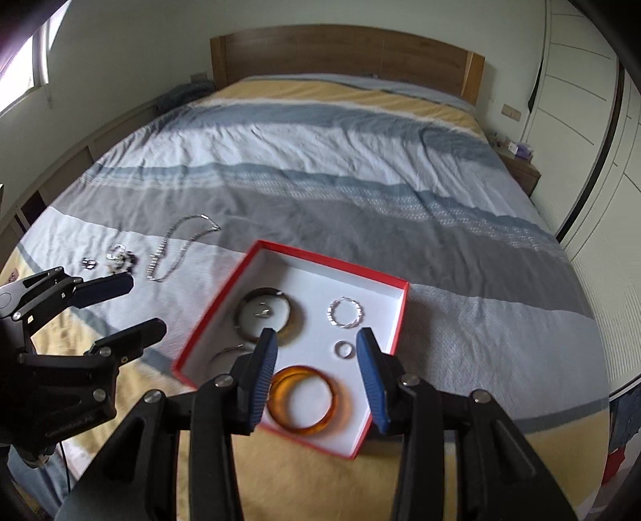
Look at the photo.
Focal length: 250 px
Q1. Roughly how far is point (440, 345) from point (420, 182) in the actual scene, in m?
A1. 0.388 metres

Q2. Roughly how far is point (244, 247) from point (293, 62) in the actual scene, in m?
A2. 1.549 metres

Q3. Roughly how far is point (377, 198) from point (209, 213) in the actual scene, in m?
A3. 0.316 metres

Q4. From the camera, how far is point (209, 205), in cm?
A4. 42.4 centimetres

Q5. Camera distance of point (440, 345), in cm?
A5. 26.2 centimetres

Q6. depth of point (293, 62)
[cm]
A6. 117.6 centimetres

